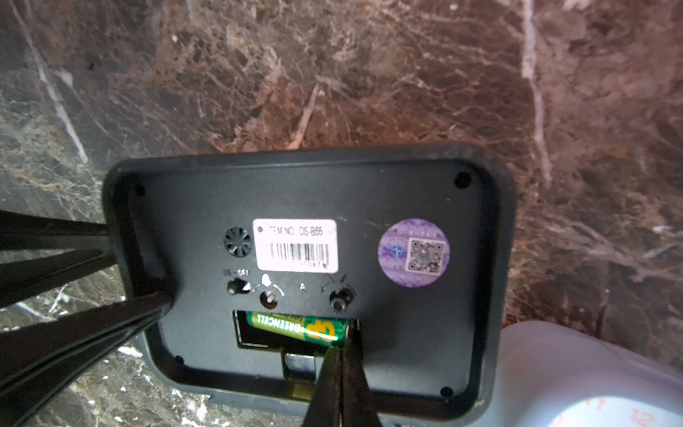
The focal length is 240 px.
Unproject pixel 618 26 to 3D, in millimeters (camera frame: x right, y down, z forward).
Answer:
(100, -64, 86)

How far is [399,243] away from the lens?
7.9 centimetres

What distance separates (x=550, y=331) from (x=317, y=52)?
15.1 cm

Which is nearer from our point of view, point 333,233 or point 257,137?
point 333,233

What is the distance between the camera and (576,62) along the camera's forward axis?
0.09 meters

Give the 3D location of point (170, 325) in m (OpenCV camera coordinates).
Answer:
(-0.073, 0.043, 0.104)

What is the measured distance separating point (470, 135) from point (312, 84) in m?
0.07

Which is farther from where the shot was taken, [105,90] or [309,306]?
[105,90]

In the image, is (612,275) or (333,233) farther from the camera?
(612,275)

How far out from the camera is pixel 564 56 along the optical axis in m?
0.09

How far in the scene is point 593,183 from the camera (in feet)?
0.32

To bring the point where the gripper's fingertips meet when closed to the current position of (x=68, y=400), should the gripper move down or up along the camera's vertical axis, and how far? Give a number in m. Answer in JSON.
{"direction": "down", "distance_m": 0.091}

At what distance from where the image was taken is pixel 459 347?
8.5cm

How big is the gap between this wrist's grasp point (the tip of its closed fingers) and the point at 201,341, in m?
0.06

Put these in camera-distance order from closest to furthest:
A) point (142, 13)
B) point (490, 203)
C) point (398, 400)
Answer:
point (490, 203), point (398, 400), point (142, 13)

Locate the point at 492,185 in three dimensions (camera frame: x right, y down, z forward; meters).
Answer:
(0.044, -0.009, 0.069)

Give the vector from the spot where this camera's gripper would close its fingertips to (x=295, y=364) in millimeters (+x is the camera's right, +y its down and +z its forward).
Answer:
(-18, 5, 3)

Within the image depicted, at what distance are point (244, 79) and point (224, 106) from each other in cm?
1.6

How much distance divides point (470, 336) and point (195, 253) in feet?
0.34

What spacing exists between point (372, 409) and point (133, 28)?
0.18m

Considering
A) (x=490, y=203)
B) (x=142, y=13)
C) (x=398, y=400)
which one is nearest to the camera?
(x=490, y=203)

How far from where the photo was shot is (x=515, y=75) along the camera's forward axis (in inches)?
3.71

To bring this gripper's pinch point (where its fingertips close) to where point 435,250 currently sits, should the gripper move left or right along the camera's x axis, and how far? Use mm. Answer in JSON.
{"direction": "right", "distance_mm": 31}

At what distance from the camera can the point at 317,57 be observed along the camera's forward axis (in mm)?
105

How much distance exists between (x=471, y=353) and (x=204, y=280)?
104mm

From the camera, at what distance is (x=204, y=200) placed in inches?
3.38

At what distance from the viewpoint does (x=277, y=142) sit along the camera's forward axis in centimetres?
11.7
